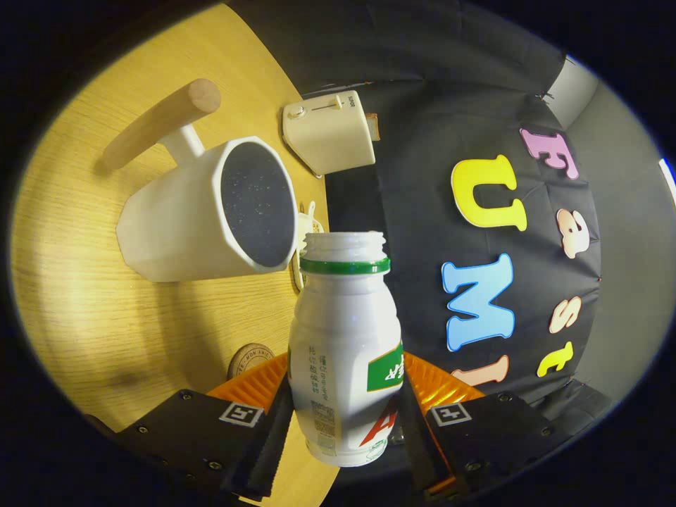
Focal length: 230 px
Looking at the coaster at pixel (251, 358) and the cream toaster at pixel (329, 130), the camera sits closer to the coaster.
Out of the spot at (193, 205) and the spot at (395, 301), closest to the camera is the spot at (193, 205).
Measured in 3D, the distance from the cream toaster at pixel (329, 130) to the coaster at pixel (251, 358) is 15.4 inches.
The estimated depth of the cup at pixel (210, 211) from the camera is 2.6 inches.
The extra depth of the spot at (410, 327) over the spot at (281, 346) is 17.7 inches.
